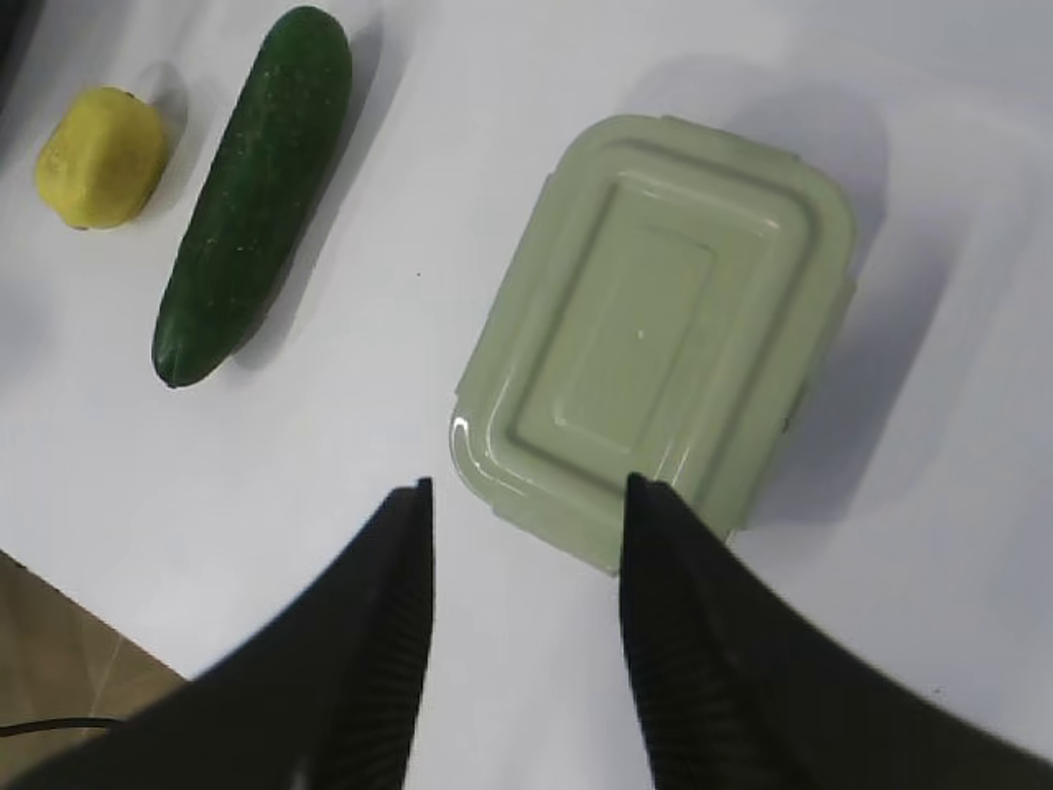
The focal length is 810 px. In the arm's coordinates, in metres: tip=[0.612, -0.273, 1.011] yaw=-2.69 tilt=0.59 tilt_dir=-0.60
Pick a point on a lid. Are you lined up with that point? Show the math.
Lid: pixel (675, 295)
Where the gripper would land: (673, 467)
Offset right in the picture ≈ 0.009 m
Offset up in the picture ≈ 0.057 m
Picture right, in the arm's axes = (cos(yaw), sin(yaw)) = (cos(-2.69), sin(-2.69)) = (-0.900, -0.436)
Picture up, in the arm's axes = (-sin(yaw), cos(yaw)) = (0.436, -0.900)
Move = offset right * picture right + offset up * picture up = 0.009 * (-0.900, -0.436) + 0.057 * (0.436, -0.900) = (0.017, -0.055) m
Target = tip + move = (0.612, -0.273) + (0.017, -0.055) = (0.629, -0.328) m
Distance to move = sqrt(0.017^2 + (-0.055)^2) = 0.058 m
Lined up (within 0.02 m)? 0.058 >= 0.02, so no
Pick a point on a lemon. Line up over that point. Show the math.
Lemon: pixel (104, 157)
Where the gripper would land: (673, 467)
Offset right in the picture ≈ -0.249 m
Offset up in the picture ≈ 0.140 m
Picture right, in the arm's axes = (cos(yaw), sin(yaw)) = (cos(-2.69), sin(-2.69)) = (-0.900, -0.436)
Picture up, in the arm's axes = (-sin(yaw), cos(yaw)) = (0.436, -0.900)
Move = offset right * picture right + offset up * picture up = -0.249 * (-0.900, -0.436) + 0.140 * (0.436, -0.900) = (0.285, -0.017) m
Target = tip + move = (0.612, -0.273) + (0.285, -0.017) = (0.897, -0.290) m
Distance to move = sqrt(0.285^2 + (-0.017)^2) = 0.286 m
Lined up to begin with (within 0.02 m)? 0.286 >= 0.02, so no
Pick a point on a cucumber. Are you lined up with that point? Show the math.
Cucumber: pixel (265, 180)
Where the gripper would land: (673, 467)
Offset right in the picture ≈ -0.166 m
Offset up in the picture ≈ 0.121 m
Picture right, in the arm's axes = (cos(yaw), sin(yaw)) = (cos(-2.69), sin(-2.69)) = (-0.900, -0.436)
Picture up, in the arm's axes = (-sin(yaw), cos(yaw)) = (0.436, -0.900)
Move = offset right * picture right + offset up * picture up = -0.166 * (-0.900, -0.436) + 0.121 * (0.436, -0.900) = (0.202, -0.037) m
Target = tip + move = (0.612, -0.273) + (0.202, -0.037) = (0.814, -0.310) m
Distance to move = sqrt(0.202^2 + (-0.037)^2) = 0.205 m
Lined up (within 0.02 m)? 0.205 >= 0.02, so no
